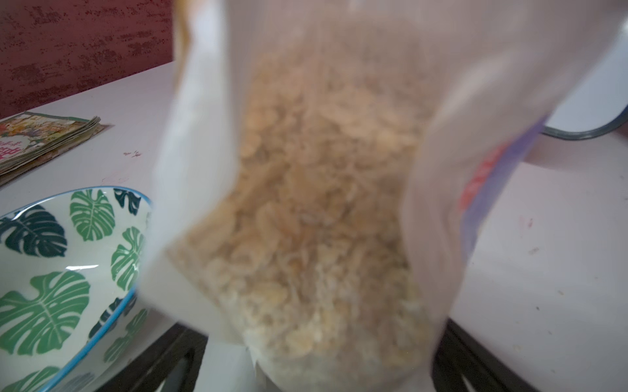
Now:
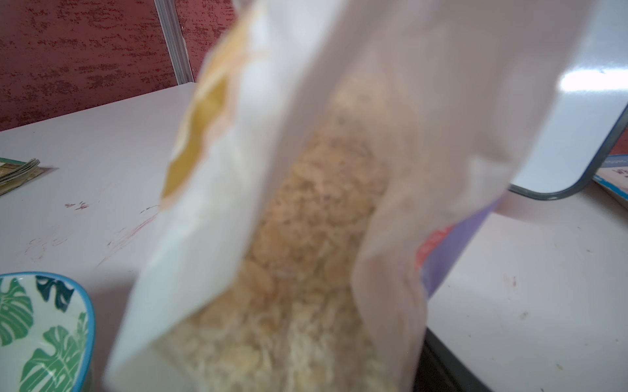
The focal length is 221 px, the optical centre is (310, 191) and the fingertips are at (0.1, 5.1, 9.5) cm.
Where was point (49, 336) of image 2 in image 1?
[126, 235]
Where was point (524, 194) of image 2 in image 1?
[554, 135]
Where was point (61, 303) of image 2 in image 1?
[133, 208]
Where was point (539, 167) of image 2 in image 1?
[576, 106]
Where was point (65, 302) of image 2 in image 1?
[135, 208]
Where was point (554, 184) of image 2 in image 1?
[589, 122]
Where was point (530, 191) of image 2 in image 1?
[561, 132]
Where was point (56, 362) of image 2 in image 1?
[133, 254]
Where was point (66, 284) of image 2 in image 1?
[135, 194]
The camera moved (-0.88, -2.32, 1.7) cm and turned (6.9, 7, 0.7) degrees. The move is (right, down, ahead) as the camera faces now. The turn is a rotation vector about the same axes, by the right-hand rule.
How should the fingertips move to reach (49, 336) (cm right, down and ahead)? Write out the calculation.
Same point in image 1: (126, 235)
Lens distortion: small
With the camera's turn undone = (126, 235) rotated by (-6.9, -7, -0.7) degrees = (68, 274)
Shift in y = 274 − 336 = -62 px
Pixels from centre = 274 − 191 = 83 px
Depth = (focal length × move down − pixels from centre × move ahead) / shift = (221 × (-2.32) − 83 × 1.7) / (-62) = (-512.72 − 141.1) / (-62) = -653.82 / (-62) = 10.5 cm
Right of the camera ≈ -12.4 cm
Down from the camera ≈ 6.5 cm
Offset = (right, down, depth) − fingertips = (-12.4, 6.5, 10.5) − (0.1, 5.1, 9.5) = (-12.5, 1.4, 1.0) cm
If I closed now, would that point be between the fingertips? no
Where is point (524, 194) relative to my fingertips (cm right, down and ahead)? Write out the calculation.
Same point in image 1: (554, 135)
Lens distortion: small, but non-square pixels can throw off triangulation
Depth ≈ 18.3 cm
Right of the camera = (x − centre x) × depth / focal length = (524 − 310) × 18.3 / 221 = 17.7 cm
Down from the camera = (y − centre y) × depth / focal length = (194 − 191) × 18.3 / 221 = 0.2 cm
Offset = (right, down, depth) − fingertips = (17.7, 0.2, 18.3) − (0.1, 5.1, 9.5) = (17.6, -4.9, 8.8) cm
If I closed now, would that point be between the fingertips? no
